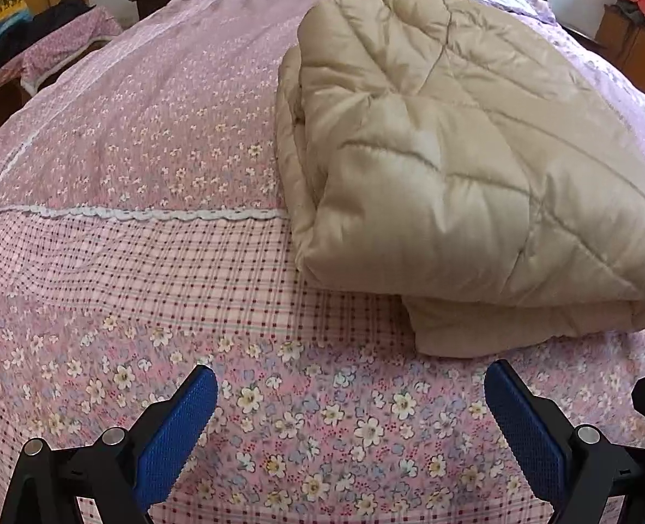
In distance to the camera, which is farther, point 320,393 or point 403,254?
point 320,393

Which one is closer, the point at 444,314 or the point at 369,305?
the point at 444,314

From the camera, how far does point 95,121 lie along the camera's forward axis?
0.999ft

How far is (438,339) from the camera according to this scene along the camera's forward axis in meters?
0.141

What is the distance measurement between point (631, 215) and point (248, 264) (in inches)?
7.80

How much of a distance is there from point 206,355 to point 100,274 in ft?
0.316

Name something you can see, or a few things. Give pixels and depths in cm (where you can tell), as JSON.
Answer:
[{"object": "beige quilted padded garment", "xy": [464, 157], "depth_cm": 10.0}, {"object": "pink flowered bed cover", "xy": [136, 145], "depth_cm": 26.5}, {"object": "cloth-covered side table", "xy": [38, 54]}]

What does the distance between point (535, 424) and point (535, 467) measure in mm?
12

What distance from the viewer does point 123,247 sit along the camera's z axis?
19.4 centimetres

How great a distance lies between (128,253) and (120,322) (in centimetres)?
4.8

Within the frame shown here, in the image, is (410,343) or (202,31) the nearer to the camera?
(410,343)

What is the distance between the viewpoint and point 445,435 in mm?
133

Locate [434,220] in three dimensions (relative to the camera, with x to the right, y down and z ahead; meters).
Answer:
(0.033, -0.013, 0.096)

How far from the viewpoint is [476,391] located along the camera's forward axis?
0.144 metres

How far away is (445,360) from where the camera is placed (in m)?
0.155

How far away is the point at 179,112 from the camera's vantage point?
0.970 ft

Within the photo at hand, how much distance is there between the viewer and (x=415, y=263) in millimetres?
101

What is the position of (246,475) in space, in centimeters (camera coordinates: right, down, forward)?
(-3.6, 9.4, 12.3)
